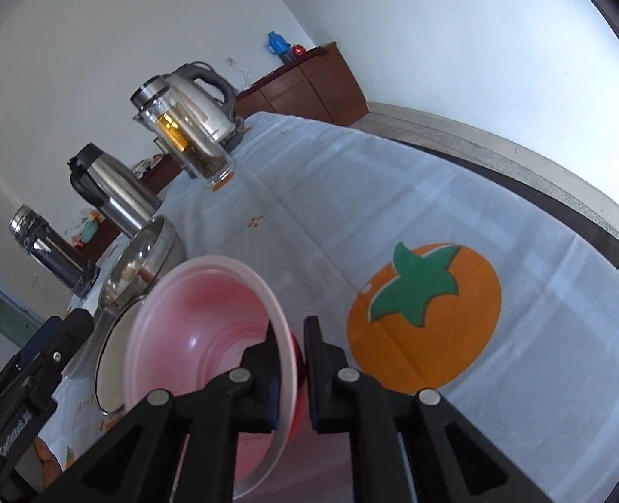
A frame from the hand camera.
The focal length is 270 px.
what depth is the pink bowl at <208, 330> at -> 15.4 cm
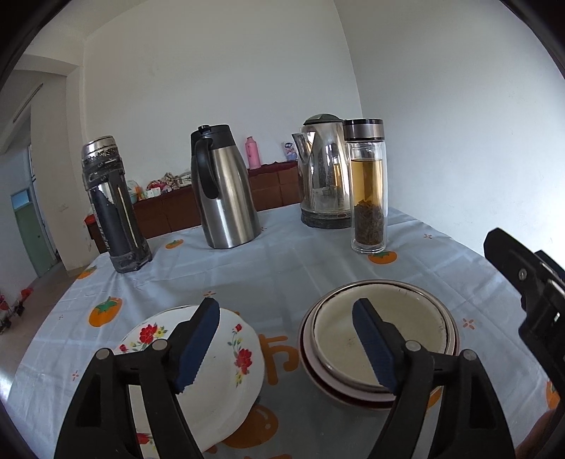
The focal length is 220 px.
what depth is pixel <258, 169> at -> 217.7 cm
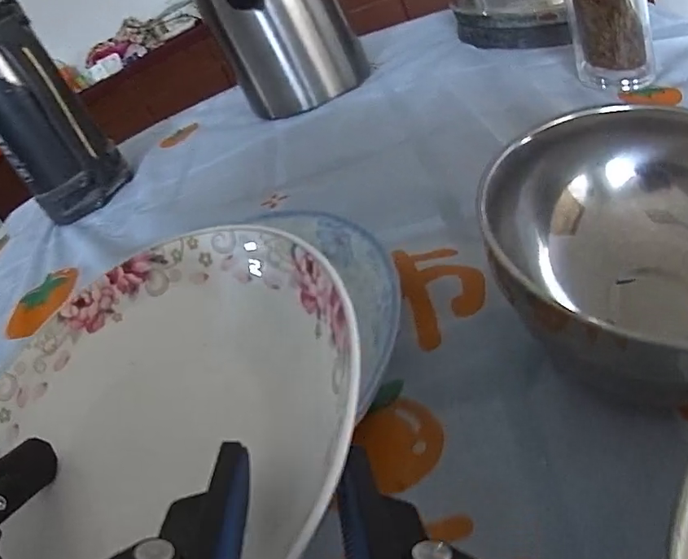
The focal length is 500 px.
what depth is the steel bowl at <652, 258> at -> 16.0 cm
